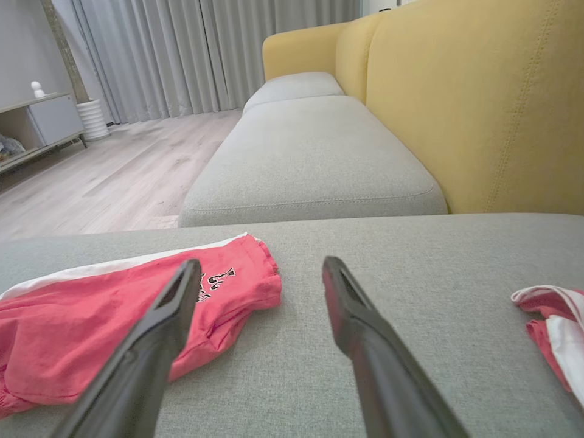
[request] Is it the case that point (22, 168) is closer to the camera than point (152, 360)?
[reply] Nope
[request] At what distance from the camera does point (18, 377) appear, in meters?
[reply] 0.190 m
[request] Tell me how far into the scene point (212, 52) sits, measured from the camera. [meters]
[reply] 3.342 m
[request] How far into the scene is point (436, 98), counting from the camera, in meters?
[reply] 0.723 m
